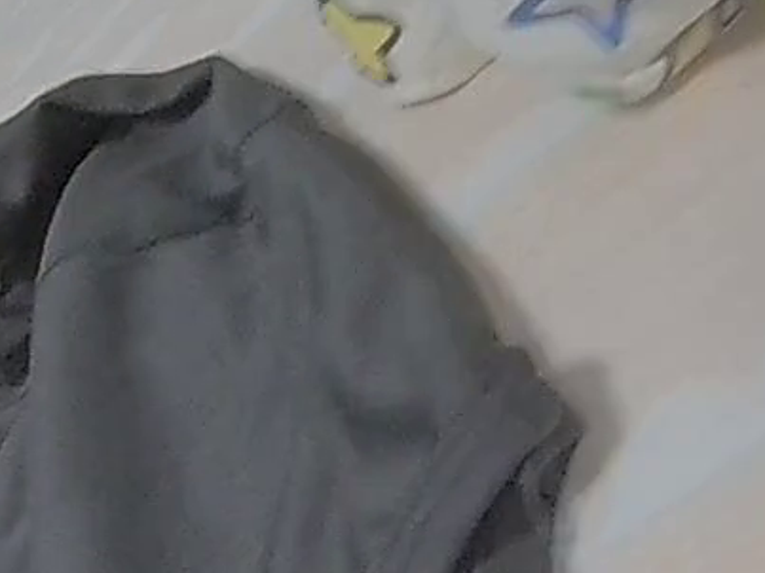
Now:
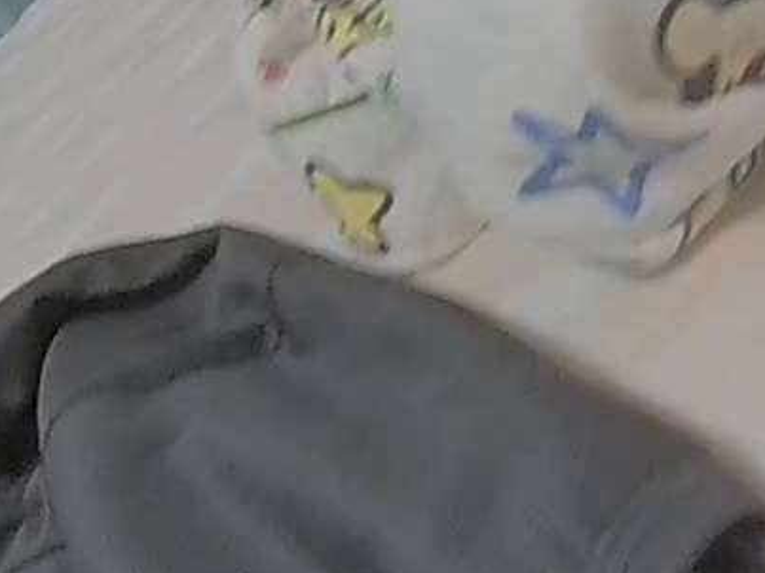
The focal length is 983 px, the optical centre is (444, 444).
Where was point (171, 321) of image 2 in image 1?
[172, 162]
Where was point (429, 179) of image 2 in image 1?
[435, 12]
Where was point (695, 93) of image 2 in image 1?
out of view
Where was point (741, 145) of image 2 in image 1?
out of view
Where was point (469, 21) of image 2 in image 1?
out of view
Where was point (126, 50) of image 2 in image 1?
out of view
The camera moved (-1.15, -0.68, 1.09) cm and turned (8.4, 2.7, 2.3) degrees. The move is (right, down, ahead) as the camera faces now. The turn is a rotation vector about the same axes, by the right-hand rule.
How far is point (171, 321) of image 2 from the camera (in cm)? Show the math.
Same point in image 1: (172, 162)
Lens distortion: too large to triangulate
Depth by eye ≈ 25.2 cm
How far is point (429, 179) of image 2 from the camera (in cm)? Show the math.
Same point in image 1: (435, 12)
Lens distortion: too large to triangulate
Depth by eye ≈ 19.2 cm
